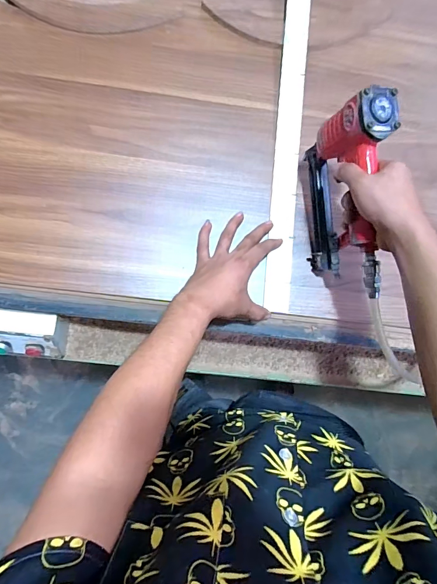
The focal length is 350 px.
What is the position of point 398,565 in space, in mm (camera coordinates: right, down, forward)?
(130, 198, 256)

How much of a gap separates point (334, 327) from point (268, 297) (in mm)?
121

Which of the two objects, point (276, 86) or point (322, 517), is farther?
point (276, 86)

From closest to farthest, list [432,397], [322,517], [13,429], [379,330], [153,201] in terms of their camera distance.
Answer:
[322,517] → [432,397] → [379,330] → [153,201] → [13,429]

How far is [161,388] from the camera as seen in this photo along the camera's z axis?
39.9 centimetres

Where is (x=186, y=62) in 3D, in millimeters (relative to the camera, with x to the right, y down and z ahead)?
(-56, -400, 618)

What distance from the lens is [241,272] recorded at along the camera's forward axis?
52.3cm

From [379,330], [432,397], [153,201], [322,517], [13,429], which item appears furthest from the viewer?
[13,429]

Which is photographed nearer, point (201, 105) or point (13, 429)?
point (201, 105)

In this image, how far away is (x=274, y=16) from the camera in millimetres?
622

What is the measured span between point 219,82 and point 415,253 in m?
0.454

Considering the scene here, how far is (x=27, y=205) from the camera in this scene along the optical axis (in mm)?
573

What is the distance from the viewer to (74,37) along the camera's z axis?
23.74 inches

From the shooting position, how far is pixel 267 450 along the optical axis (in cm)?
38.8

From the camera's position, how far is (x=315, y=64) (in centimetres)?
61.9

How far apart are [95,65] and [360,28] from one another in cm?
46.9

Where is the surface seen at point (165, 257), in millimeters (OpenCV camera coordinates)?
(-88, -56, 581)

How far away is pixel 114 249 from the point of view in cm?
58.2

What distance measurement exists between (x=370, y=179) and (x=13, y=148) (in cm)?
55.2

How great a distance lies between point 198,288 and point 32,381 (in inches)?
47.37

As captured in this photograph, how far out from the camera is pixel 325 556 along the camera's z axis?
0.280m

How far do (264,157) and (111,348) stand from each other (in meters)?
0.457

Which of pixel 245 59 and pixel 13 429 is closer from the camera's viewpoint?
pixel 245 59
